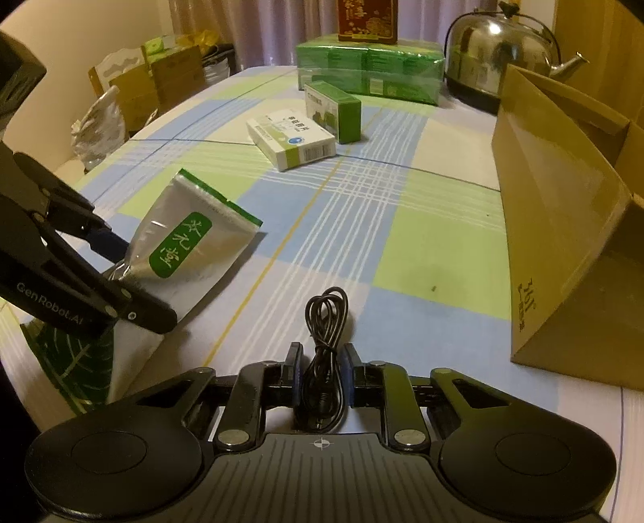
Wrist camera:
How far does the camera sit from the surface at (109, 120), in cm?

Approximately 83.1 cm

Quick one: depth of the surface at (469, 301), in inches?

Approximately 7.4 in

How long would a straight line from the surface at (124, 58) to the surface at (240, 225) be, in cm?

Approximately 155.8 cm

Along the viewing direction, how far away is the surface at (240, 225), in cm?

Approximately 21.1 cm

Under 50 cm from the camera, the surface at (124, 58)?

No

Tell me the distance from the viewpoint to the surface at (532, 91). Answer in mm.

Approximately 166 mm

